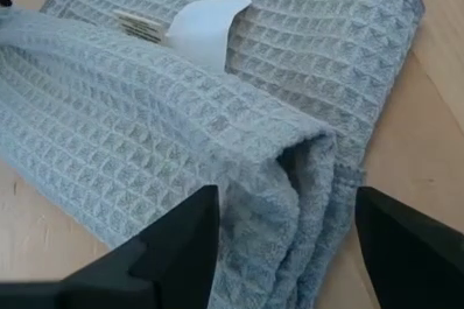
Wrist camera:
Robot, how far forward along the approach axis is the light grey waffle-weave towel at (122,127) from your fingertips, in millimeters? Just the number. 51
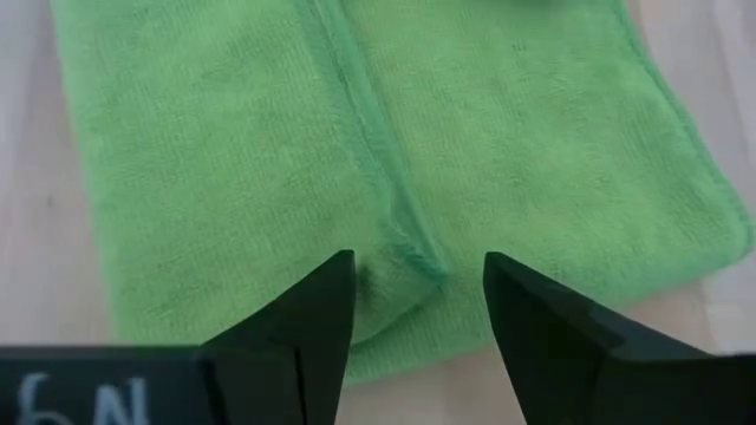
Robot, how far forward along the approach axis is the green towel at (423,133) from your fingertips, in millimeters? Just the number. 42
